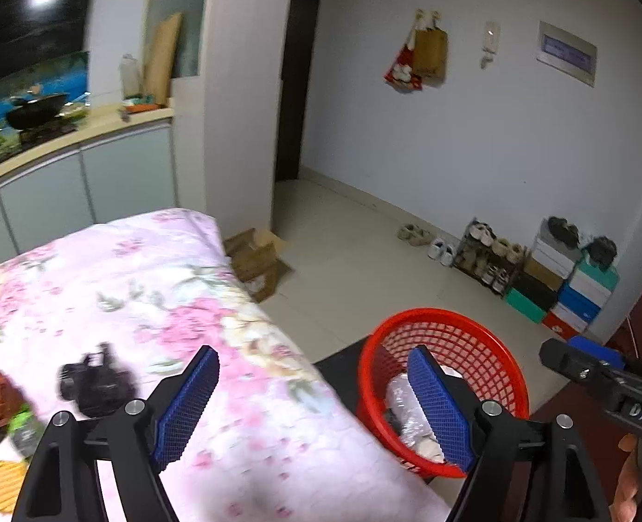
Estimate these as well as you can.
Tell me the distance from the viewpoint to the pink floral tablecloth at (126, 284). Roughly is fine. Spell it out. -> twenty-seven centimetres
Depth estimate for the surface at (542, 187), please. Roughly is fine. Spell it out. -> one hundred twenty-eight centimetres
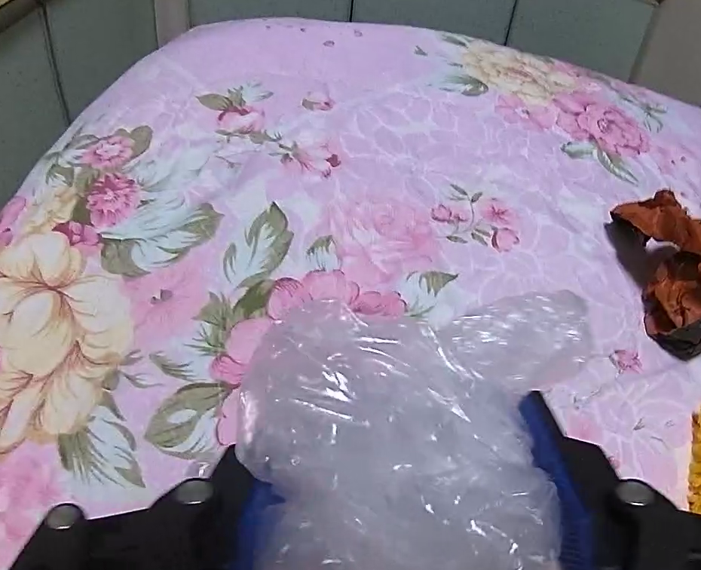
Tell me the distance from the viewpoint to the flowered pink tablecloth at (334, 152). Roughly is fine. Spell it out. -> twenty-three centimetres
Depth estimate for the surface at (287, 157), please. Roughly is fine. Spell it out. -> twenty-two centimetres
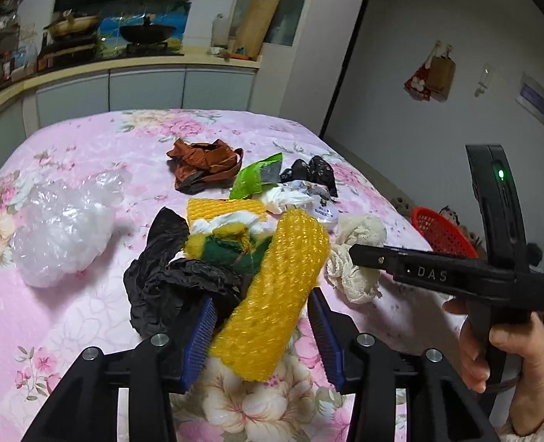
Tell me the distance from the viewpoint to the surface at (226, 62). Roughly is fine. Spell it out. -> ninety-nine centimetres
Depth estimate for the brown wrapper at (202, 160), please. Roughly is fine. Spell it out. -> twenty-five centimetres
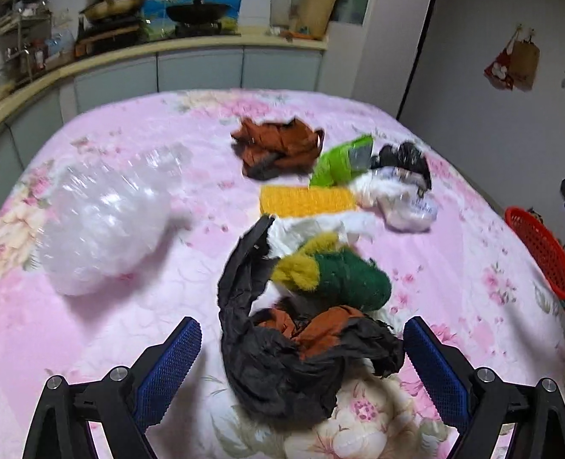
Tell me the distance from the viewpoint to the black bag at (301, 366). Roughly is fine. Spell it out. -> nine centimetres
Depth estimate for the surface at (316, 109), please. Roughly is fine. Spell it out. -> forty-two centimetres
